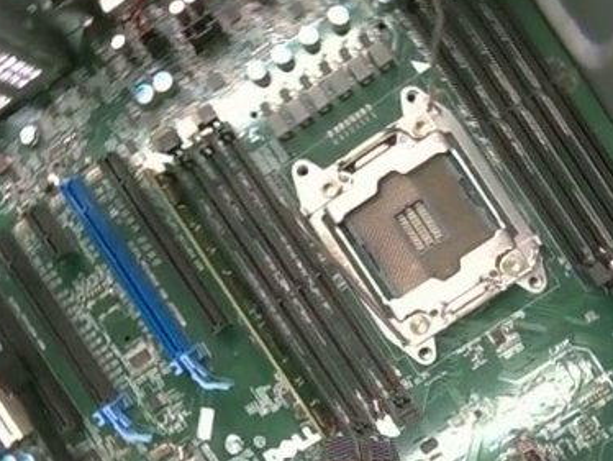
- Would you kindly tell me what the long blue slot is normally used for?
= It is normally used for plugging an expansion card, such as a graphics card, into the computer.
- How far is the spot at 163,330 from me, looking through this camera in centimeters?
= 28.1
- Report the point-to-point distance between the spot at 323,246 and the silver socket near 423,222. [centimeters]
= 4.4
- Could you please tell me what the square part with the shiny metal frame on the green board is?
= It is a CPU socket.
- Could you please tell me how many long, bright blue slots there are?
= There is one long, bright blue slot.
